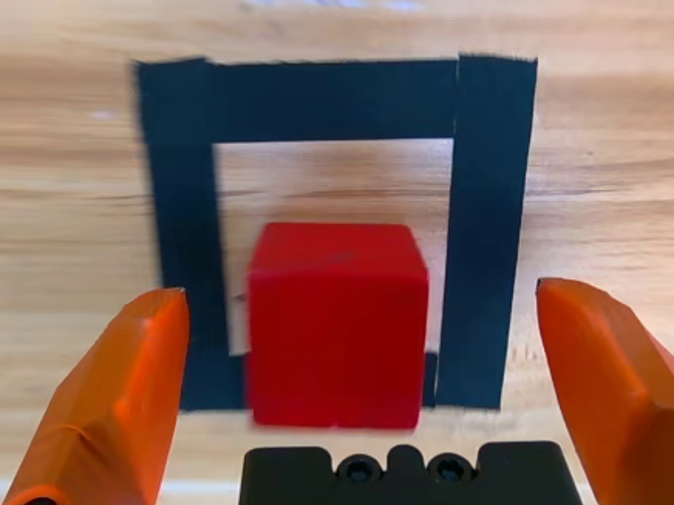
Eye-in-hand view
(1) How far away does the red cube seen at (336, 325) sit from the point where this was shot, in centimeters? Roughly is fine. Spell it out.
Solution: Thirteen centimetres.
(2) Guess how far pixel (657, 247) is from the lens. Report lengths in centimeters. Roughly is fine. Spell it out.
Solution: Seventeen centimetres.
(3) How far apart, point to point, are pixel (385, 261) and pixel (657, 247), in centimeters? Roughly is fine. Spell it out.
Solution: Eight centimetres.
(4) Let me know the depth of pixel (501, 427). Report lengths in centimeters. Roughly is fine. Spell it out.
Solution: Nineteen centimetres.
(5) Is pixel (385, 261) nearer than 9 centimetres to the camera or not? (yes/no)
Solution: No.
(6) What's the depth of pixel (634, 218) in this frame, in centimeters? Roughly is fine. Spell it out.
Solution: Seventeen centimetres.
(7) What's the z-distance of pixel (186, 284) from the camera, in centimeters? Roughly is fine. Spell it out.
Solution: Seventeen centimetres.
